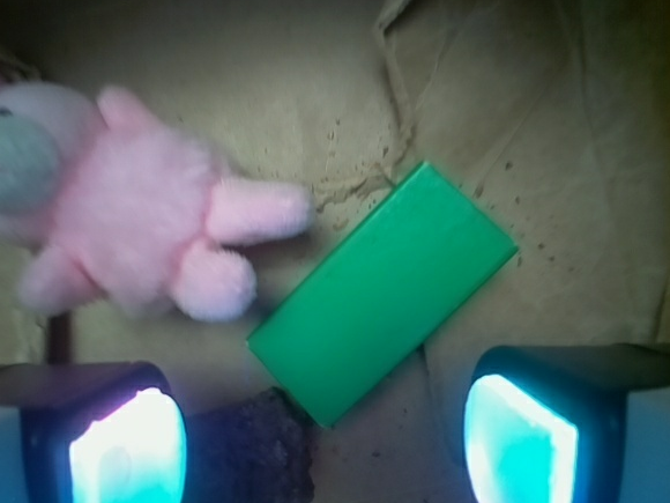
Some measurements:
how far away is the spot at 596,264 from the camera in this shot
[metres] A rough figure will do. Approximately 0.11 m.
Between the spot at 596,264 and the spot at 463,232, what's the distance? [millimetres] Approximately 49 mm.
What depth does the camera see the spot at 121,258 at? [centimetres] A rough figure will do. Approximately 7 cm.
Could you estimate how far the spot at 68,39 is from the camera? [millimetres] Approximately 101 mm.
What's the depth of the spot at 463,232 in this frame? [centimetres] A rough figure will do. Approximately 8 cm.
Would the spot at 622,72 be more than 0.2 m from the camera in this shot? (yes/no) No.
